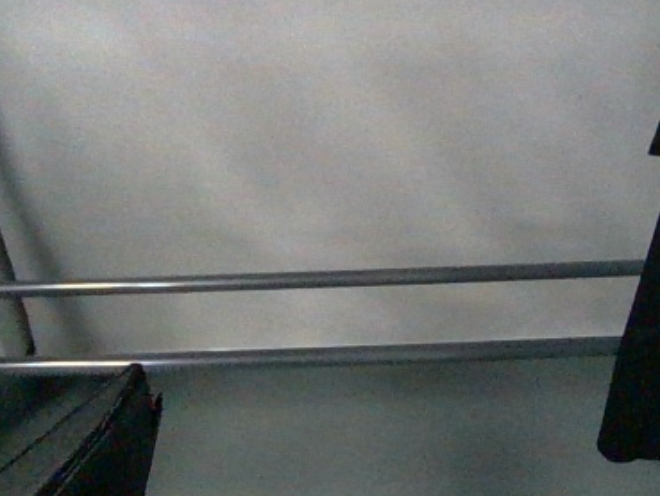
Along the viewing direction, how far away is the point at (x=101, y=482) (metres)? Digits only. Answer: 0.085
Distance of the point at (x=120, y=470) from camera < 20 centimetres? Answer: yes
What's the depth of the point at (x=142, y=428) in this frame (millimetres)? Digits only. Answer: 98
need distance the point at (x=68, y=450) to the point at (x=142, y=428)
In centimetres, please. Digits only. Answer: 1.6
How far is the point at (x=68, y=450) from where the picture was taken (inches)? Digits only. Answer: 3.2
